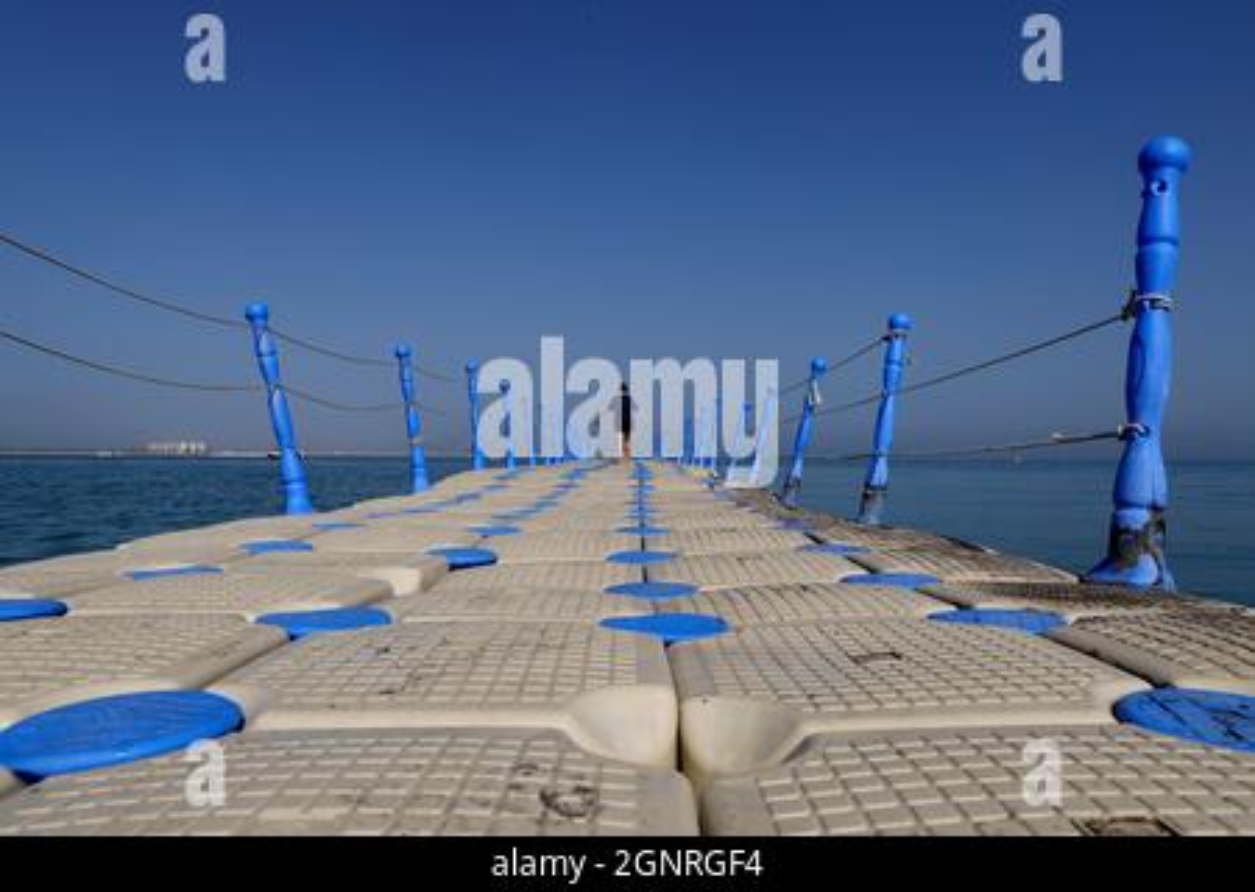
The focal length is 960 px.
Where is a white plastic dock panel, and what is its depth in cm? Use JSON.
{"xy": [871, 687], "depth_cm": 102.9}
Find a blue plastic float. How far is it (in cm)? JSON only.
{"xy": [1005, 620], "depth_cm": 138.4}
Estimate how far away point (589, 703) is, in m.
0.983
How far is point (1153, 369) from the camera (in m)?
1.884
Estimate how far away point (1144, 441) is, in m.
1.898
